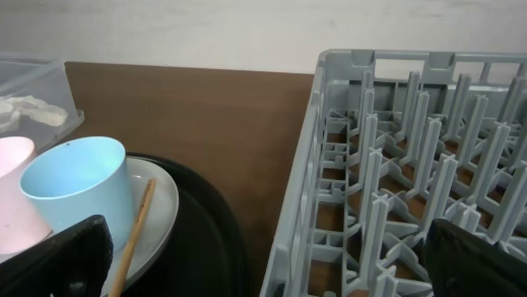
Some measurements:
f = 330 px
For the gripper to distance itself from the light-blue cup, does it need to move left or right? right
Advancing 2 in: do the gripper fingertips stop short of the light-blue cup? Write 1 for yes and 0 for no. 1
